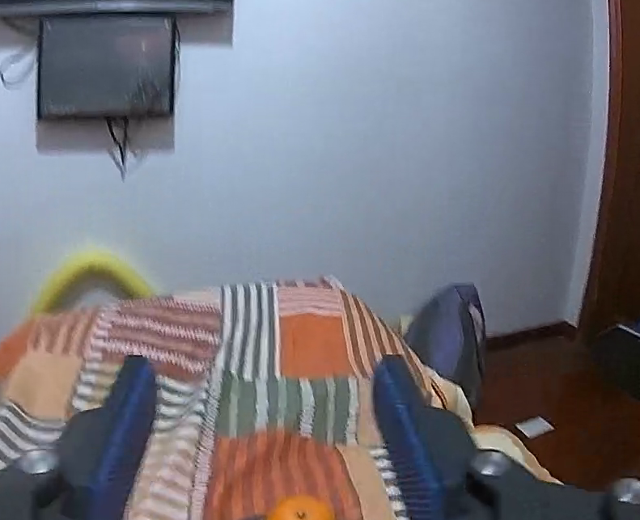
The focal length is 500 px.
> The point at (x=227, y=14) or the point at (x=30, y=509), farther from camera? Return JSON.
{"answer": "point at (x=227, y=14)"}
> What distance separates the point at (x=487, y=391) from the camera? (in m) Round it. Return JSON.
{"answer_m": 1.8}
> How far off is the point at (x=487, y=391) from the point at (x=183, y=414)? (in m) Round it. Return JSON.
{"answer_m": 1.5}
